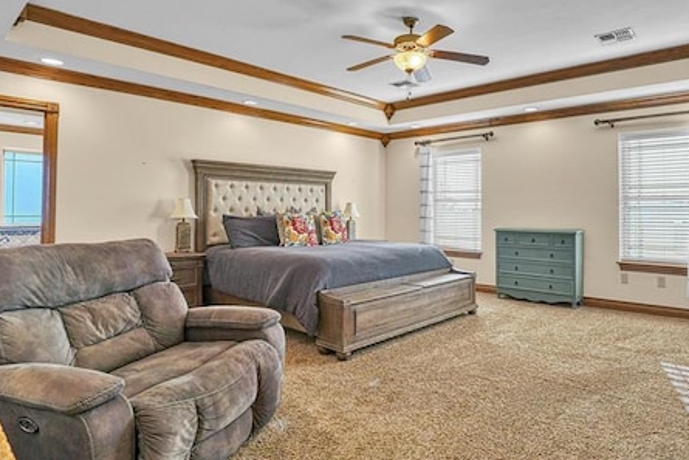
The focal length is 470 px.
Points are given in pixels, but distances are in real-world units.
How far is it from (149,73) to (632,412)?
4662 mm

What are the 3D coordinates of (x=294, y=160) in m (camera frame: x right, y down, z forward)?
(-0.66, -0.97, 6.50)

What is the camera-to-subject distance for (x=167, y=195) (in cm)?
533

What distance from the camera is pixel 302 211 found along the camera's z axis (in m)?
6.43

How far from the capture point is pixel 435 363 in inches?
142

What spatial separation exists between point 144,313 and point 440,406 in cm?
176

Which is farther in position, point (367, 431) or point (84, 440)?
point (367, 431)

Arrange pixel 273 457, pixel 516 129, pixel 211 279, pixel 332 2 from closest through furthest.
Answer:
pixel 273 457 < pixel 332 2 < pixel 211 279 < pixel 516 129

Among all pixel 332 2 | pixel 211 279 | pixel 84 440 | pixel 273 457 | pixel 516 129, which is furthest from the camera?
pixel 516 129

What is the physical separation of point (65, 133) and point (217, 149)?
5.07 ft

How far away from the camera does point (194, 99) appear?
5.44 metres

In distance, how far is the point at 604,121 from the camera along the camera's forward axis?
5194 mm

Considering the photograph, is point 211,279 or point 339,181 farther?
point 339,181

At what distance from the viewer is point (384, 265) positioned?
4.54 metres

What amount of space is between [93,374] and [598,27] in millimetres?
4183

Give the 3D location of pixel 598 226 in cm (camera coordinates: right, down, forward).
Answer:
(304, -4, 538)

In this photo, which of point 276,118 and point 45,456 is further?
point 276,118

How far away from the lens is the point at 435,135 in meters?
7.06

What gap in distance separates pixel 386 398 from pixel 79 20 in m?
3.80

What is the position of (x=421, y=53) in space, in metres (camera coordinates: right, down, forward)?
(0.61, -1.38, 3.53)

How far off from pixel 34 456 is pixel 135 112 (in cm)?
398

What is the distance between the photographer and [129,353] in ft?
8.26

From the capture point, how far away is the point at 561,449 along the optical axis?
7.57ft
